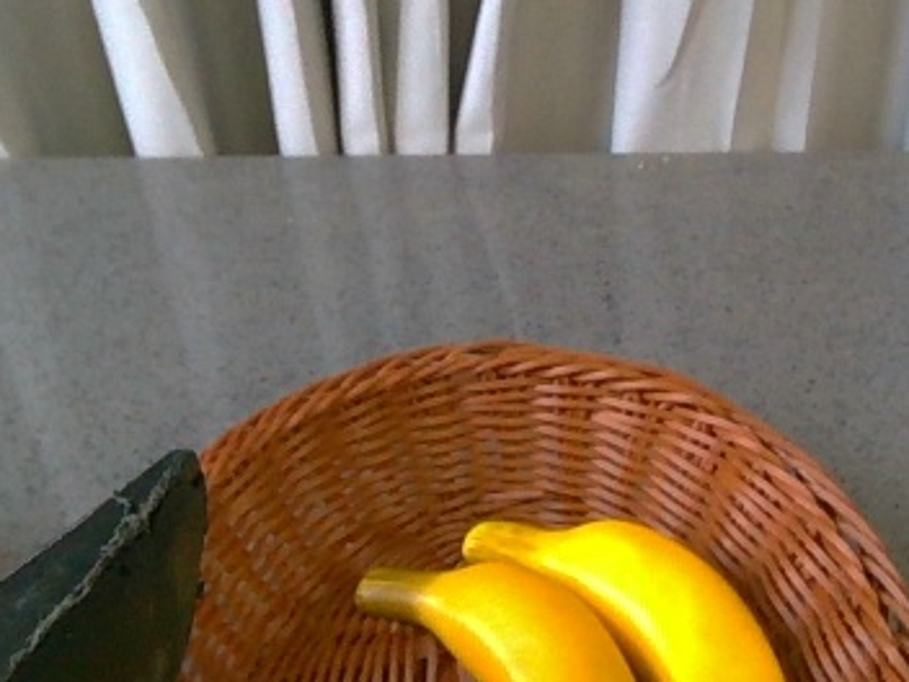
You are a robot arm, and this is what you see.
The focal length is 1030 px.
Am I, at my fingertips, closer than 0.1 m to the banana at <551, 667>?
no
